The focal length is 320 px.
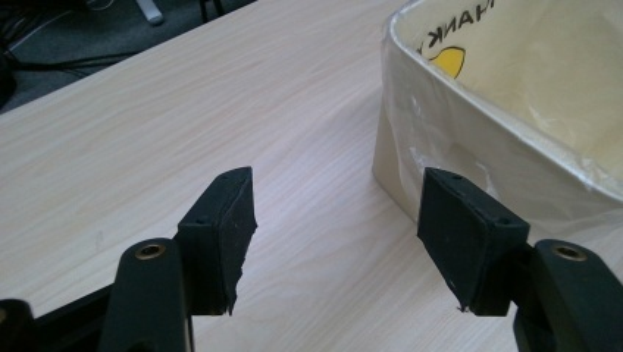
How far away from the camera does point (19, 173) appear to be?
0.313 meters

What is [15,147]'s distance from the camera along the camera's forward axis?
331 millimetres

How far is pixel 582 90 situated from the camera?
0.801ft

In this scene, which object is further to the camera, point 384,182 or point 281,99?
point 281,99

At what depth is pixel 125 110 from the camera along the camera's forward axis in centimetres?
35.1

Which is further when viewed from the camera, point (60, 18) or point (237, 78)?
point (60, 18)

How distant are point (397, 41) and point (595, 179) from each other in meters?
0.110

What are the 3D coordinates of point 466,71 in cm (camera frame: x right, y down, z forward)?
(14.0, -9.6, 28.8)

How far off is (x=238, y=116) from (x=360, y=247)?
0.613ft

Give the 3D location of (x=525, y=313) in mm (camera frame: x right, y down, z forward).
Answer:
(46, 30, 68)

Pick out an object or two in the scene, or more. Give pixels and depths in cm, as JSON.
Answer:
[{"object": "tub", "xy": [469, 132], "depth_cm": 15.6}]

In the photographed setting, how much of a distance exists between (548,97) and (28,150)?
499 mm

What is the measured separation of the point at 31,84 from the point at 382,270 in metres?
1.719

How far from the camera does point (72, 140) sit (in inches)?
13.08

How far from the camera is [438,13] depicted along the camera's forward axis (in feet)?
0.685

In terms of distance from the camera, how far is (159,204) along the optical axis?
0.949 feet

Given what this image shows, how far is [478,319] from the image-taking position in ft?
0.759

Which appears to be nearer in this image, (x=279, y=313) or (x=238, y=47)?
(x=279, y=313)
